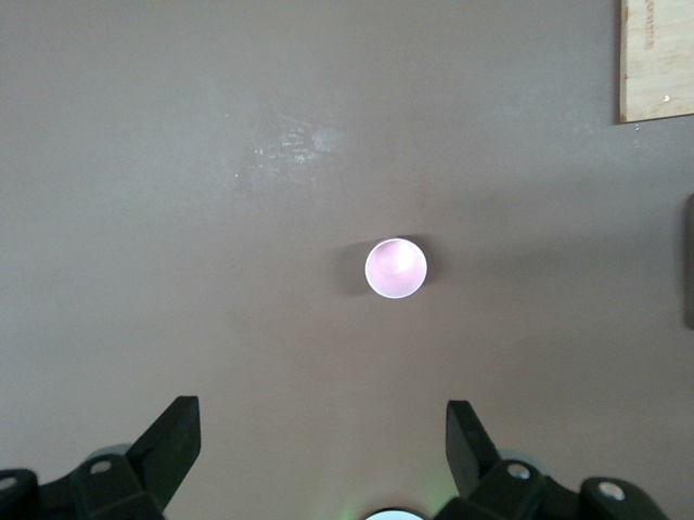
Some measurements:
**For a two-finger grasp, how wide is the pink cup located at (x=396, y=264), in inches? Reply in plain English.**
The pink cup located at (x=396, y=264) has a width of 3.3 inches.

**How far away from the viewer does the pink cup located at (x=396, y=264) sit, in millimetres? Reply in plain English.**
The distance from the camera to the pink cup located at (x=396, y=264) is 597 millimetres.

